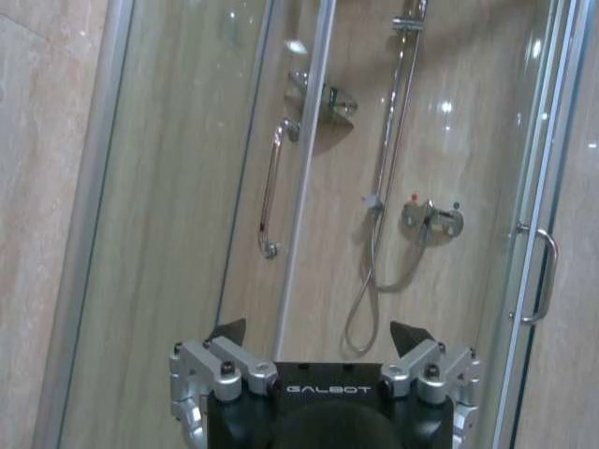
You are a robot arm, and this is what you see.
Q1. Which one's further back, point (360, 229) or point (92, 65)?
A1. Point (360, 229) is farther.

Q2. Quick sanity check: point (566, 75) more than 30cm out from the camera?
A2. Yes.

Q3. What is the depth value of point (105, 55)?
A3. It's about 55.8cm away.

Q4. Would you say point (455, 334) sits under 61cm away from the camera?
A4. No.

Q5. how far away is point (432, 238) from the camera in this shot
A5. 100.9cm or so.

